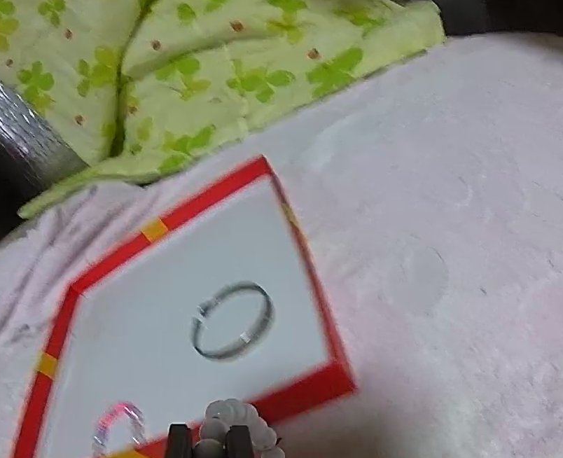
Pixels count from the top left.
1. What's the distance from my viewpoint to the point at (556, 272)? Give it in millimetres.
211 millimetres.
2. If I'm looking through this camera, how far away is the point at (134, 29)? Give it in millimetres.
762 millimetres.
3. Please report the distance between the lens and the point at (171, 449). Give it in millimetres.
99 millimetres.
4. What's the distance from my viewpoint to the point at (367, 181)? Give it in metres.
0.364 metres.
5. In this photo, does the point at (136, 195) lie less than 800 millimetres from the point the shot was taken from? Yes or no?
Yes.
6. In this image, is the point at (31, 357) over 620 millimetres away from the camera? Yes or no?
No.
